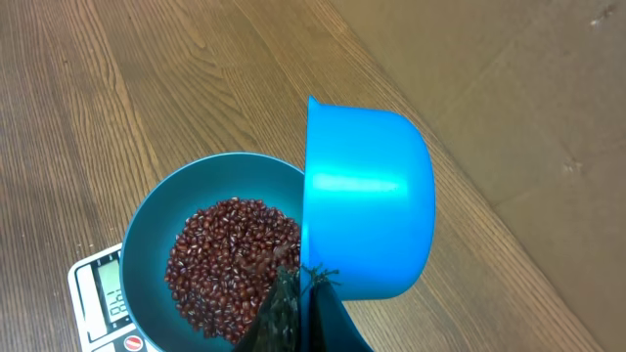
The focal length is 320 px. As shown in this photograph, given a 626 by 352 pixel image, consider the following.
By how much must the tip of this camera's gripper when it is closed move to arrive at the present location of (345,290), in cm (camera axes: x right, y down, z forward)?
(1.2, 0.5, 1.4)

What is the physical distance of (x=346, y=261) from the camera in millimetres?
103

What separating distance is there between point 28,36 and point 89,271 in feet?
1.125

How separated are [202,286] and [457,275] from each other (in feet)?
0.955

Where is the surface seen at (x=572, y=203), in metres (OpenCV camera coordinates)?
(0.293, 0.033, 0.351)

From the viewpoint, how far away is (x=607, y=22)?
280 mm

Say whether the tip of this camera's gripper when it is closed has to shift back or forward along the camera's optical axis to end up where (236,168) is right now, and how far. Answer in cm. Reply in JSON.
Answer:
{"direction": "forward", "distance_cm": 19.7}

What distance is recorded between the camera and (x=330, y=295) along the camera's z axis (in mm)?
76

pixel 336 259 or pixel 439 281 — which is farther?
pixel 439 281

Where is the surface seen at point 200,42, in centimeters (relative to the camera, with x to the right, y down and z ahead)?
(-16.6, -19.8, 47.4)

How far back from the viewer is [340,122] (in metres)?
0.113

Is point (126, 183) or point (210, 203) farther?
point (126, 183)

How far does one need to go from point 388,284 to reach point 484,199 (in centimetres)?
39.8

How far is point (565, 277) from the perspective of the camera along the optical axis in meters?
0.384

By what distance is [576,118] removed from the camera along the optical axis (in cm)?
32.2

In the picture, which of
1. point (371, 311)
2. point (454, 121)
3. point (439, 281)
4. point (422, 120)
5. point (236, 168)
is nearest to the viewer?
point (236, 168)

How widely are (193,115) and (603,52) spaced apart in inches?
17.28

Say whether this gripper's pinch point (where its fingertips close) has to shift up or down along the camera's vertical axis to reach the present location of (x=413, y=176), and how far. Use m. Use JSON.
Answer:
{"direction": "up", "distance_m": 0.034}

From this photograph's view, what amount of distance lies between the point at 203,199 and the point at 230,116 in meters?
0.154

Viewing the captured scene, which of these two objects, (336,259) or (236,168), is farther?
(236,168)

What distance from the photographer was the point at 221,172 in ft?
0.956

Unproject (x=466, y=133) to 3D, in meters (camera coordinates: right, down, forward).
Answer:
(0.216, -0.057, 0.439)

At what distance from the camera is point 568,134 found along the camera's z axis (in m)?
0.332

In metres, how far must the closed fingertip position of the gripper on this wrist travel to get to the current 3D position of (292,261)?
0.205

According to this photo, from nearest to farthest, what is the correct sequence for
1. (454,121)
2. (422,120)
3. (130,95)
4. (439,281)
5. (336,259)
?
1. (336,259)
2. (439,281)
3. (130,95)
4. (454,121)
5. (422,120)

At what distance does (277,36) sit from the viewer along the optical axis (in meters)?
0.515

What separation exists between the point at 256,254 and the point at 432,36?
1.217 ft
